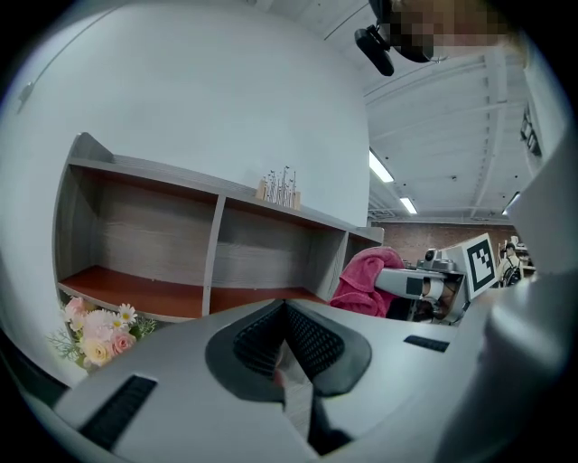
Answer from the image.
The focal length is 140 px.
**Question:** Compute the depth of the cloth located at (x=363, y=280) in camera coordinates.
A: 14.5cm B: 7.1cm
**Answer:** A: 14.5cm

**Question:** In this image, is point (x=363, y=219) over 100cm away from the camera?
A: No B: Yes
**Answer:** A: No

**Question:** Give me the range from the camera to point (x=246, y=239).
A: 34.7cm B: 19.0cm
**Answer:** A: 34.7cm

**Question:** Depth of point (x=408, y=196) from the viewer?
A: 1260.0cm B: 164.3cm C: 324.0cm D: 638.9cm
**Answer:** C: 324.0cm

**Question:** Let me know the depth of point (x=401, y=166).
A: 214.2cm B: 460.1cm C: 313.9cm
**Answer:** A: 214.2cm

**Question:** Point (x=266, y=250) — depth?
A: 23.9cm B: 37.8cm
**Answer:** B: 37.8cm

